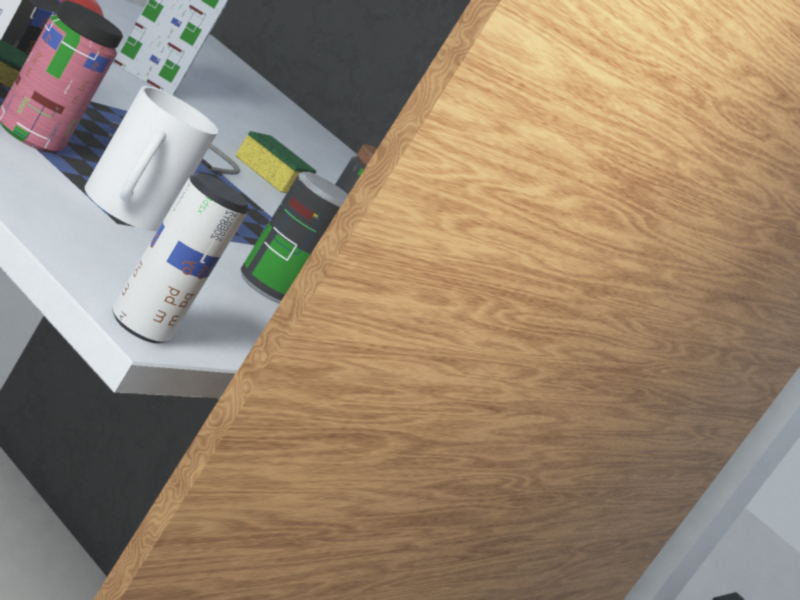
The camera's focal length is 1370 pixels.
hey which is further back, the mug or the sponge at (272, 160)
The sponge.
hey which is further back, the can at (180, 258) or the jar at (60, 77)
The jar.
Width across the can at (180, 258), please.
0.05 metres.
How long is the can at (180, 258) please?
0.14 metres.
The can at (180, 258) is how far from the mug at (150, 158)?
0.23 metres.
